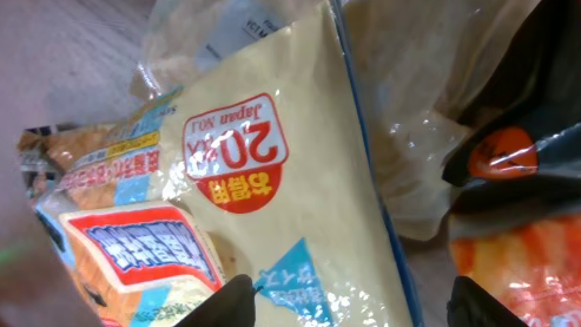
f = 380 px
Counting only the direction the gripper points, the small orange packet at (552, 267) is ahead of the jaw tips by 2.2 centimetres.
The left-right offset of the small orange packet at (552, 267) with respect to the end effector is 6.4 centimetres right.
